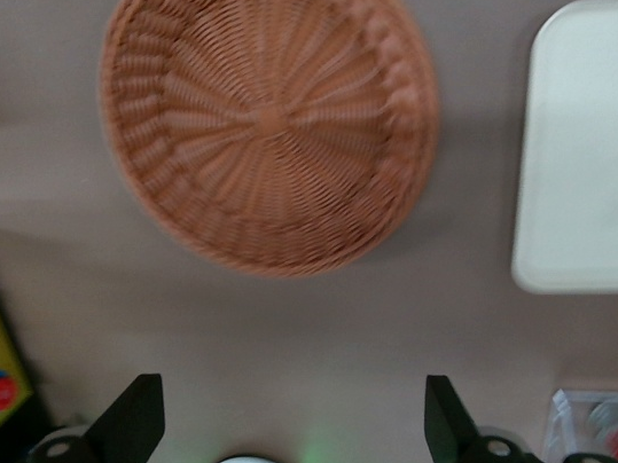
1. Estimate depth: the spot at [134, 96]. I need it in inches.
16.2 in.
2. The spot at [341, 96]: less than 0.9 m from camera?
Yes.
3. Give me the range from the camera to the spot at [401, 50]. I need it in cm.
34.1 cm.
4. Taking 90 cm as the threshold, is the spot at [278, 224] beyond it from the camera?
No.
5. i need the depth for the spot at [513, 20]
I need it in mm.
361 mm.
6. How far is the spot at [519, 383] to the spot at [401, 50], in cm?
40.0 cm.
